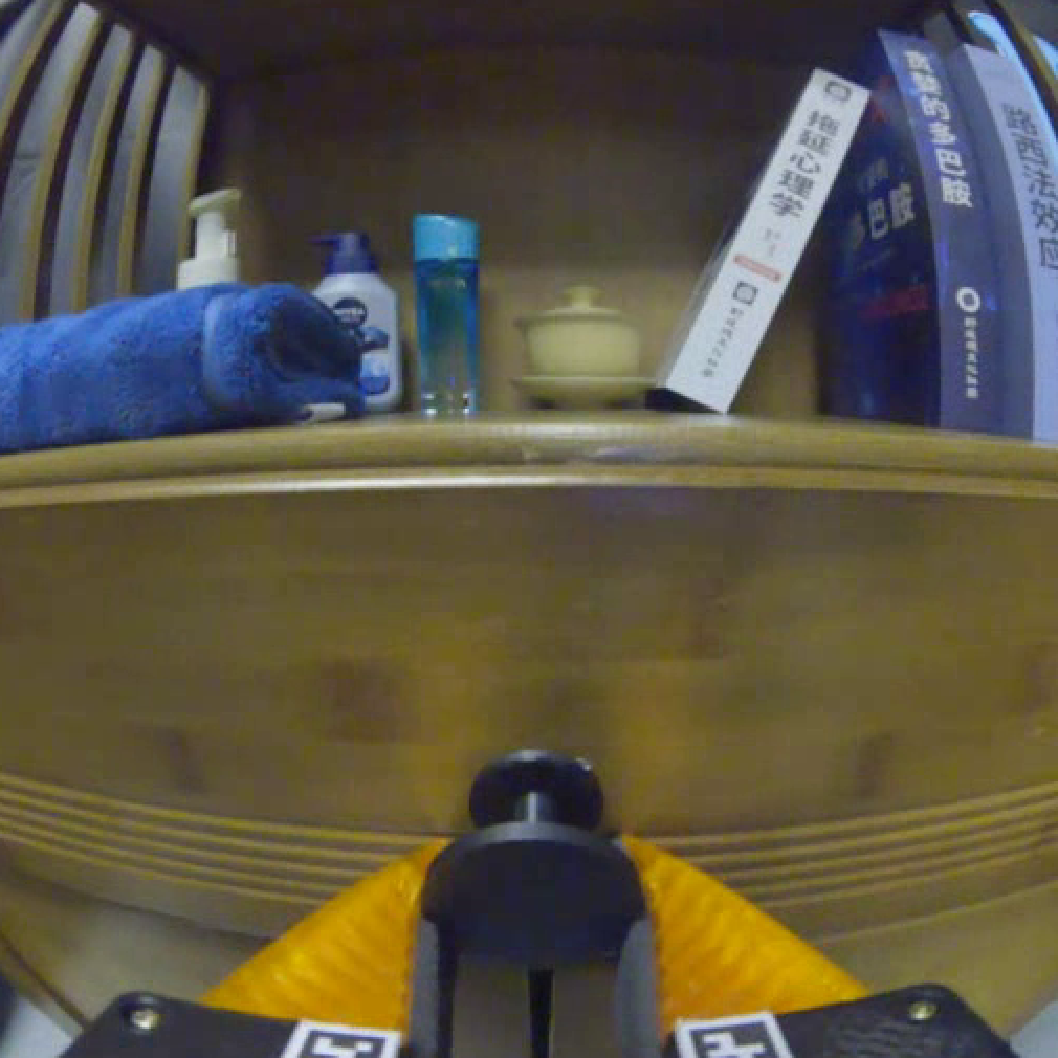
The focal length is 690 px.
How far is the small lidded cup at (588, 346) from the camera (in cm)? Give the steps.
Real span ≈ 6.6 cm
Edges: (524, 346), (642, 346)
Span in the image = 642 - 524 = 118 px
Depth = focal length × real span / span in the image = 690 × 6.6 / 118 = 38.6 cm
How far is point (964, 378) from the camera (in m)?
0.260
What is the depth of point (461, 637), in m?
0.126
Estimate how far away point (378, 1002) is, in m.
0.079
